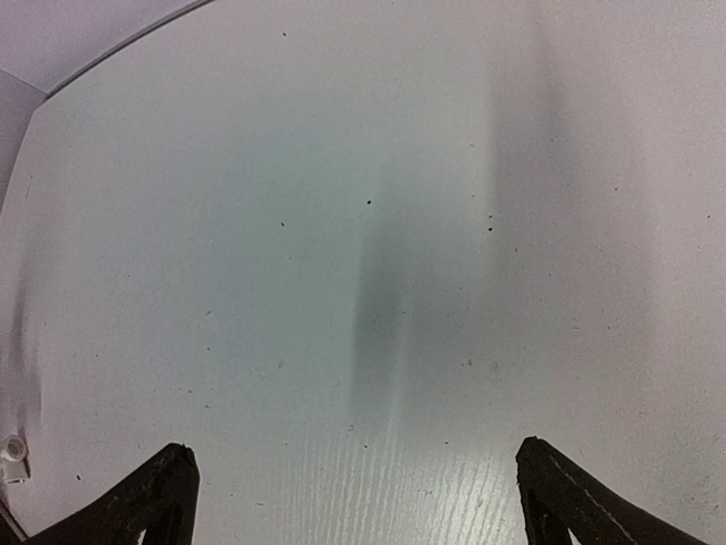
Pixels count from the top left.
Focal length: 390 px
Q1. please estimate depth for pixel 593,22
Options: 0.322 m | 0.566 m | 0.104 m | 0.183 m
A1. 0.183 m

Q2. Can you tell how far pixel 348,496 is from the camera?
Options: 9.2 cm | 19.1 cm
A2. 19.1 cm

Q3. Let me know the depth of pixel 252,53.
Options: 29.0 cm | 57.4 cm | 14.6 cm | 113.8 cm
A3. 29.0 cm

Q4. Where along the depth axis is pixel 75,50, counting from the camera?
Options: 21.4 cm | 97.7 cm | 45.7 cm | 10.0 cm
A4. 45.7 cm

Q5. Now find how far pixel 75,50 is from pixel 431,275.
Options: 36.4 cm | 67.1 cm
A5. 67.1 cm

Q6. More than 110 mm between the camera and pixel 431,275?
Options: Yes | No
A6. Yes

